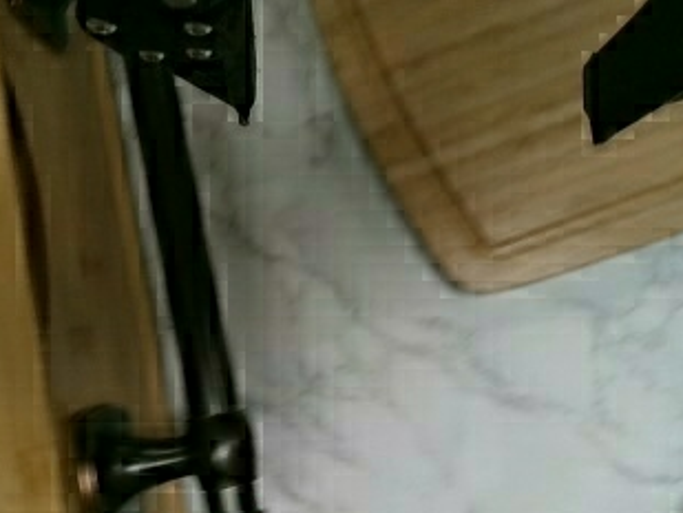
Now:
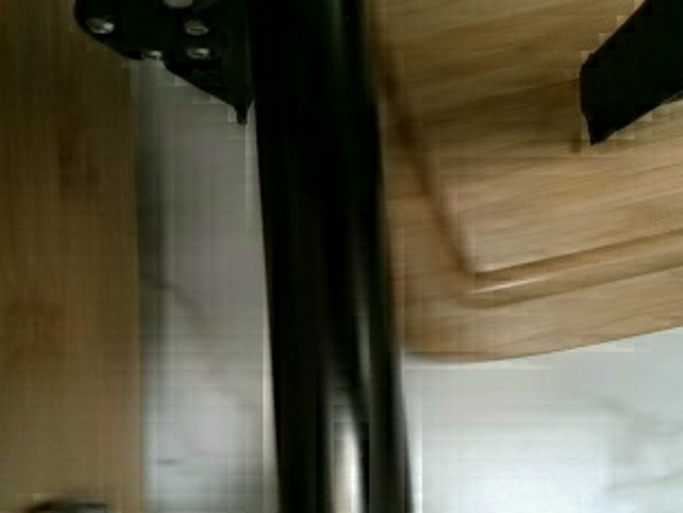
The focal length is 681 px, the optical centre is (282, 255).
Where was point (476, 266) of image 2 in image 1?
[492, 240]
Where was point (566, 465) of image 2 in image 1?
[565, 341]
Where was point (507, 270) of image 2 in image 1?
[514, 239]
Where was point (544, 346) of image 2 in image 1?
[540, 276]
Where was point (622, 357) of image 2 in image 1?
[588, 277]
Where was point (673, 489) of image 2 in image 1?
[626, 345]
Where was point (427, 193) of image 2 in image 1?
[464, 203]
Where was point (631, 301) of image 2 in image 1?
[584, 246]
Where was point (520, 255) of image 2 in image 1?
[520, 229]
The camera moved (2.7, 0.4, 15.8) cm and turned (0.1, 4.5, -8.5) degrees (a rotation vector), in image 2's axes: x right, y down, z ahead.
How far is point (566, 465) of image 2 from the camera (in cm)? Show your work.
In image 1: (565, 341)
Lens distortion: small
Without the rotation = (565, 341) rotated by (-0.1, -4.5, 8.5) degrees = (489, 376)
Shift in y = 376 - 465 = -89 px
Pixels from centre = 376 - 255 = 121 px
Depth = (focal length * move down - pixels from centre * move ahead) / shift = (681 * 0.4 - 121 * 15.8) / (-89) = (272.4 - 1911.8) / (-89) = -1639.4 / (-89) = 18.4 cm
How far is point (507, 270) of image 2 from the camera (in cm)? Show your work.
In image 1: (514, 239)
Lens distortion: small
Without the rotation = (514, 239) rotated by (-0.1, -4.5, 8.5) degrees = (456, 270)
Shift in x = 456 - 507 = -51 px
Pixels from centre = 456 - 282 = 174 px
Depth = (focal length * move right - pixels from centre * move ahead) / shift = (681 * 2.7 - 174 * 15.8) / (-51) = (1838.7 - 2749.2) / (-51) = -910.5 / (-51) = 17.9 cm
